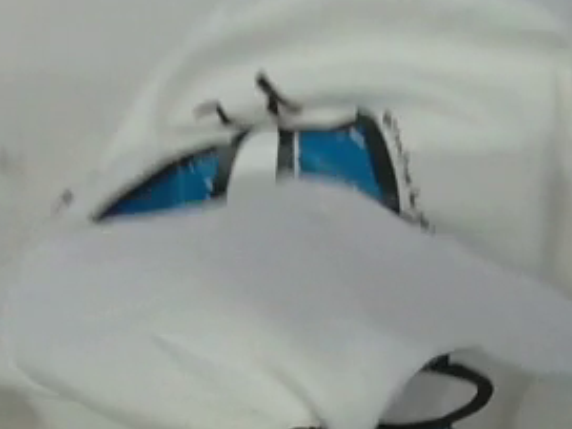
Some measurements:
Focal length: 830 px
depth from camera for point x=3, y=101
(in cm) 45.2
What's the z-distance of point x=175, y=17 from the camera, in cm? 42.1
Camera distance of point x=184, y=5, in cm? 42.0
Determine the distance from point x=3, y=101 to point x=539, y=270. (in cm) 28.9
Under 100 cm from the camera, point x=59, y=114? yes
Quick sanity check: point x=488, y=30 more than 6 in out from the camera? yes
